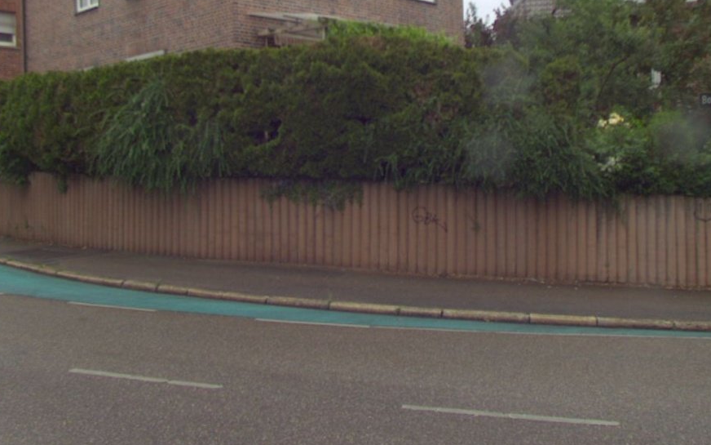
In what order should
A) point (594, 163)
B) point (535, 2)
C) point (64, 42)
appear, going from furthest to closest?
point (535, 2) → point (64, 42) → point (594, 163)

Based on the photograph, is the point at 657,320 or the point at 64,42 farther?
the point at 64,42

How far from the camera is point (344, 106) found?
14.3 metres

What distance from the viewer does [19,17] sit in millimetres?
30419

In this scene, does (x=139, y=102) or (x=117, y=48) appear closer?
(x=139, y=102)

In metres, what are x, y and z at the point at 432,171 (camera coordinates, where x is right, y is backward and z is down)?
(1.35, -14.27, -0.88)

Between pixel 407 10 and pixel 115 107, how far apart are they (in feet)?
29.7

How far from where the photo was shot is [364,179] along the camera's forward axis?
14903 millimetres

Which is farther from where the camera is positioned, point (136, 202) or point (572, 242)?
point (136, 202)

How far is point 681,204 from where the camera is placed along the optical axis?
14.3 meters

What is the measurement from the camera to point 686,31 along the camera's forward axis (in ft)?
77.5

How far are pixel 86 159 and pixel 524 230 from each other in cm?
910

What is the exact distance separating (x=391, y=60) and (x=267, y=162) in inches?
117

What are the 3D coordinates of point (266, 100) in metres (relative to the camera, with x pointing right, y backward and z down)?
(-1.64, -14.81, -2.19)

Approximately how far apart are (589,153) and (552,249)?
177 cm

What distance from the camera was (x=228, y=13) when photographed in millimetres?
17843

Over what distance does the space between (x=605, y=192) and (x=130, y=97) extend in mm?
9115

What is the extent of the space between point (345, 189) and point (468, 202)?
225 centimetres

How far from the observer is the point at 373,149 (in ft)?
47.0

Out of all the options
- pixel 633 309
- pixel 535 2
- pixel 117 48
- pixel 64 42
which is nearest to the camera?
pixel 633 309

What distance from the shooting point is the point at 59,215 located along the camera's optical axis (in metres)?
18.5

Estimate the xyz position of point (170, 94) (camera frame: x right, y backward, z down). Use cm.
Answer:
(-355, -1534, -237)

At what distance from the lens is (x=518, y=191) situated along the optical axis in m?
14.2
